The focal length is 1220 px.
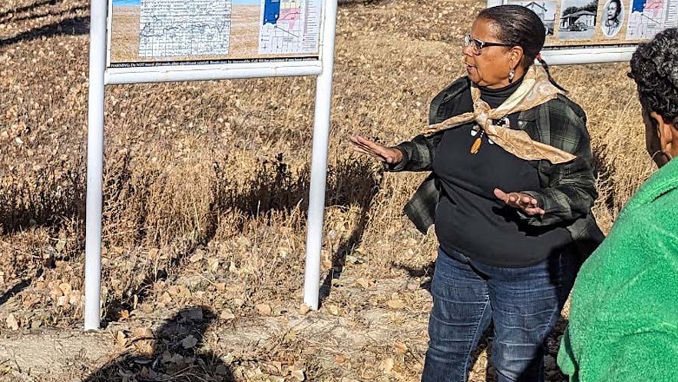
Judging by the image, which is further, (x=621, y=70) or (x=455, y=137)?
(x=621, y=70)

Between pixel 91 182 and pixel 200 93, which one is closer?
pixel 91 182

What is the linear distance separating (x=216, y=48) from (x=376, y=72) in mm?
6983

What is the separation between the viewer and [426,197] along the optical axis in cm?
432

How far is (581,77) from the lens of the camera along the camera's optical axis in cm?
1229

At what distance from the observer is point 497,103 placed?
13.4 feet

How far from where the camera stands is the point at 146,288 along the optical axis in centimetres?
590

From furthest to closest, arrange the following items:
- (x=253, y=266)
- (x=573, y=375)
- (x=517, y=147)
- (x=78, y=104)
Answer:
(x=78, y=104) → (x=253, y=266) → (x=517, y=147) → (x=573, y=375)

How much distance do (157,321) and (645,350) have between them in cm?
385

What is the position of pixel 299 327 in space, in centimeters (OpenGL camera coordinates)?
(-18, -62, -563)

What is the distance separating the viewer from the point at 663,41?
229 cm

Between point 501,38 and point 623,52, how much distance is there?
217 cm

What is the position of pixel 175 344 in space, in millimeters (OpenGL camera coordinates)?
(-713, -669, -5316)

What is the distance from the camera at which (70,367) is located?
500 cm

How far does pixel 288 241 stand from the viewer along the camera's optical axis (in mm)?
6473

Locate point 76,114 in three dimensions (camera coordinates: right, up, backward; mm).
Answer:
(-2198, 632, -10058)

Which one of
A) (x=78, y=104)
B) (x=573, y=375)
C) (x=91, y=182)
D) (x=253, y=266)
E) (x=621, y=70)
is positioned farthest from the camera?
(x=621, y=70)

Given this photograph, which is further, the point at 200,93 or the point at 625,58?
the point at 200,93

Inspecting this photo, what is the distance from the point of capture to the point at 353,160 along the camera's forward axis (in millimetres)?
7988

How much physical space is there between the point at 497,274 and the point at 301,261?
2376 mm

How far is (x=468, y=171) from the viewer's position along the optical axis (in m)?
4.07

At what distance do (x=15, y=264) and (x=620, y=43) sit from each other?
10.4 ft

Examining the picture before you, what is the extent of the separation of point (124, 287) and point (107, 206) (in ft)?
3.50
